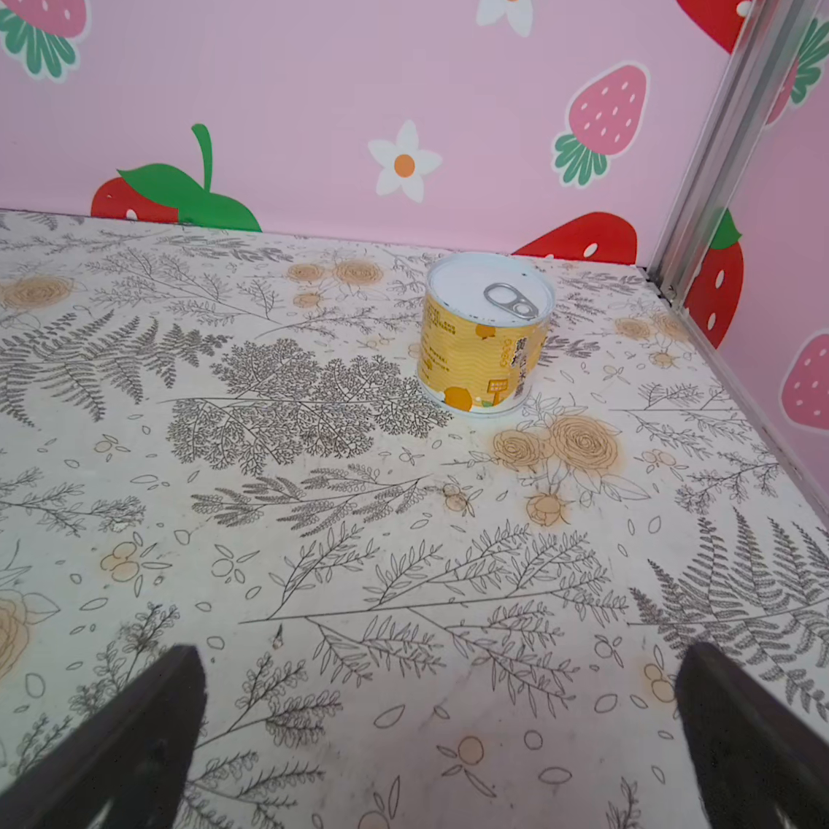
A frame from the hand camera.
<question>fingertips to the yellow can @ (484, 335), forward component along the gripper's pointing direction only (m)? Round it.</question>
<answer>0.18 m</answer>
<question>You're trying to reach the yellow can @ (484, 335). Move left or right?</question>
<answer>right</answer>
